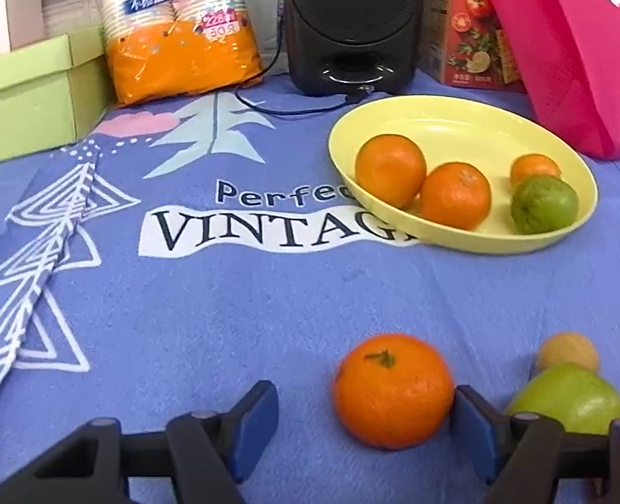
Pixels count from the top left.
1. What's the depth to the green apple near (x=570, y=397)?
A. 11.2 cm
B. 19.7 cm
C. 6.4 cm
A
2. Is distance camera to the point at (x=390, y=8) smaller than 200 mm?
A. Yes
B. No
B
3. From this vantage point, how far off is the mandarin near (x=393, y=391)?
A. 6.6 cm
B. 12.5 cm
B
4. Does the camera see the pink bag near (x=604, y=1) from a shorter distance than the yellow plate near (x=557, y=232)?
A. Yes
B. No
B
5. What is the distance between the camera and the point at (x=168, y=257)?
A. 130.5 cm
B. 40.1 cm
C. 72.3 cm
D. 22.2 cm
D
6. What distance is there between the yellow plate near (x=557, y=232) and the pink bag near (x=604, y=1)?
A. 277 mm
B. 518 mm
A
